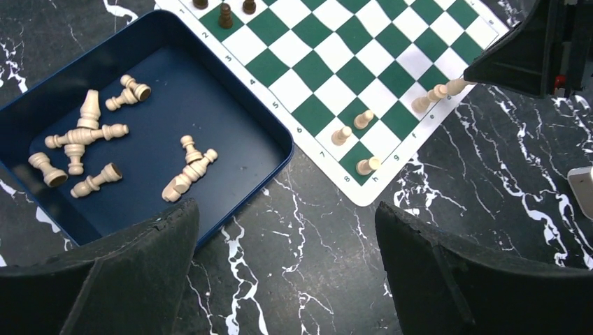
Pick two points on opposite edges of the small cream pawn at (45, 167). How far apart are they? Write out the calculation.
True size ≈ 3.4 cm
Opposite edges: (32, 155), (61, 183)
Size in pixels = sqrt((61 - 32)^2 + (183 - 155)^2) = 40 px
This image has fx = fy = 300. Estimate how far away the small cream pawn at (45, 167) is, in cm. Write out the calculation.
Depth = focal length * true size / size in pixels = 300 * 3.4 / 40 = 25.5 cm
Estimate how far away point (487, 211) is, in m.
0.353
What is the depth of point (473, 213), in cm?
34.9
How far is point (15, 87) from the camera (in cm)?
28.8
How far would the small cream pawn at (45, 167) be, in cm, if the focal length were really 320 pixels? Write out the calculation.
Depth = focal length * true size / size in pixels = 320 * 3.4 / 40 = 27.2 cm
